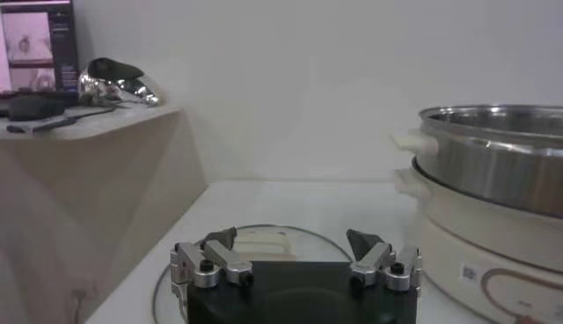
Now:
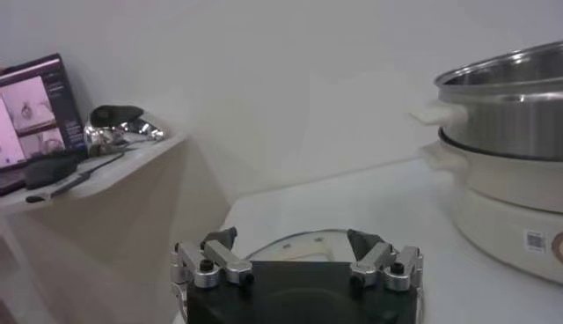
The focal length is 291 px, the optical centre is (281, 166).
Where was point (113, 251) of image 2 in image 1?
[80, 203]
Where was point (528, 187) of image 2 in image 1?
[474, 224]
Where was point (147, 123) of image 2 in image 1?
[144, 86]
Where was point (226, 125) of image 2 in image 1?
[221, 107]
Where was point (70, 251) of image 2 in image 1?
[36, 194]
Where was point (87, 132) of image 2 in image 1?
[82, 80]
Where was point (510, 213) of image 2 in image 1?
[455, 245]
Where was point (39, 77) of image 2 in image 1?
[45, 14]
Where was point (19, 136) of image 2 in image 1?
[11, 66]
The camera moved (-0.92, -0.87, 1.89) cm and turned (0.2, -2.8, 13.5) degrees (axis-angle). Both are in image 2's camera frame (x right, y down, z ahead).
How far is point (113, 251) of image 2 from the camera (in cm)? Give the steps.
Match in image 1: (80, 203)
Lens distortion: small
Corrected for the turn = (80, 203) rotated by (-0.2, 2.8, -13.5) degrees = (114, 246)
Parallax in y = 246 − 251 = -5 px, too small to triangulate
Depth by eye ≈ 87.7 cm
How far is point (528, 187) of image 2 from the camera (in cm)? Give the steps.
Match in image 1: (474, 224)
Lens distortion: small
Corrected for the turn = (474, 224) rotated by (-0.2, 2.8, -13.5) degrees = (504, 177)
Parallax in x = 504 − 528 = -24 px
Pixels from centre = 504 − 281 = 223 px
Depth = (focal length × move right − pixels from centre × move ahead) / parallax = (291 × (-0.92) − 223 × 1.89) / (-24) = (-267.72 − 421.47) / (-24) = -689.19 / (-24) = 28.7 cm
